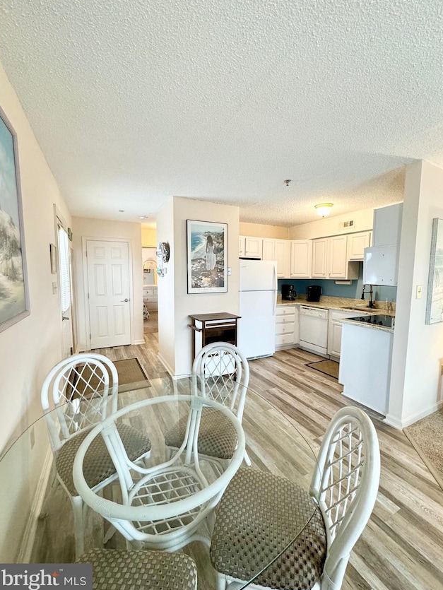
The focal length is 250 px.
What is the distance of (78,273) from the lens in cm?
441

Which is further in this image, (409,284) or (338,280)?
(338,280)

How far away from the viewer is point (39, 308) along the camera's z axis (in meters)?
1.74

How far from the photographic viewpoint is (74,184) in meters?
2.71

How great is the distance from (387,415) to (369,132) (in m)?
2.48

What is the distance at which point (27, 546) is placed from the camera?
118 centimetres

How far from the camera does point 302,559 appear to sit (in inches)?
33.2

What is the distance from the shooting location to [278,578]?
81 cm

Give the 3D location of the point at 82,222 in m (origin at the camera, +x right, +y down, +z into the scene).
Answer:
(-2.48, -1.29, 4.40)

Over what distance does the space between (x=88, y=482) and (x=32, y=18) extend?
1978 mm

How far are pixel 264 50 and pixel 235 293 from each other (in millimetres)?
2847

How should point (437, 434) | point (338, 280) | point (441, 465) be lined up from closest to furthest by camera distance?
point (441, 465) → point (437, 434) → point (338, 280)

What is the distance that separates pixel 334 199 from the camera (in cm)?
329

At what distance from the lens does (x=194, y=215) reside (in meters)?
3.31

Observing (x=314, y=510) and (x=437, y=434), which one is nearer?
(x=314, y=510)

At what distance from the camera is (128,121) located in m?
1.59

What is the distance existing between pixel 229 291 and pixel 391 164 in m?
2.30

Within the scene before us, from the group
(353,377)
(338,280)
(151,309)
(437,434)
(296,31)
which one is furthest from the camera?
(151,309)

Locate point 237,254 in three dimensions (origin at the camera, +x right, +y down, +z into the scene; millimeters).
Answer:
(241, -610, 3687)

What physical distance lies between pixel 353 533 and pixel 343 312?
3.51m

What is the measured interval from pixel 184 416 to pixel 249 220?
3689mm

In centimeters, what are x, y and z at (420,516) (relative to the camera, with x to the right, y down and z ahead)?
(119, 132, 149)

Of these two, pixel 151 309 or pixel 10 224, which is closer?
pixel 10 224
